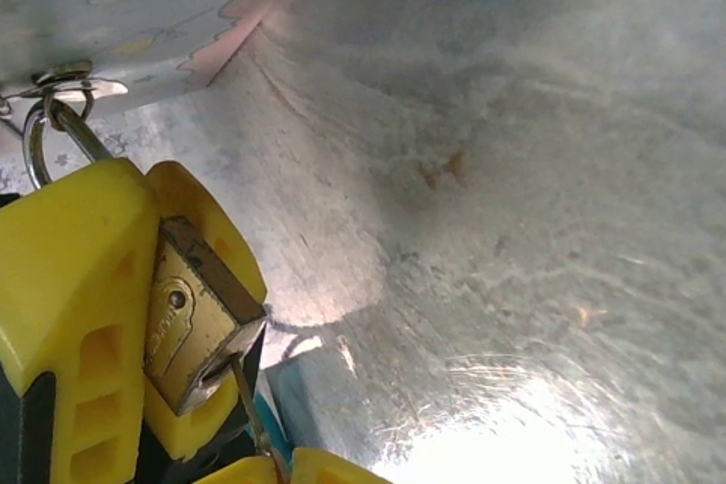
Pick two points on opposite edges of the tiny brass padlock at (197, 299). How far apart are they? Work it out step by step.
Physical size ≈ 1.8 cm
Opposite edges: (147, 342), (231, 271)
Size in pixels = √((231 - 147)² + (342 - 271)²) = 110 px
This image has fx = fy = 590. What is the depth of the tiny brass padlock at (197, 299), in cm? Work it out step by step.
Distance from the camera = focal length · physical size / size in pixels = 590 · 1.8 / 110 = 9.7 cm
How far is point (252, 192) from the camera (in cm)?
19.0
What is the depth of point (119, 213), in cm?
8.6
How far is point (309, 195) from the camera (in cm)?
13.7
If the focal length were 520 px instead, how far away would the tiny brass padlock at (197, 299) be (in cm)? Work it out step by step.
Distance from the camera = focal length · physical size / size in pixels = 520 · 1.8 / 110 = 8.5 cm
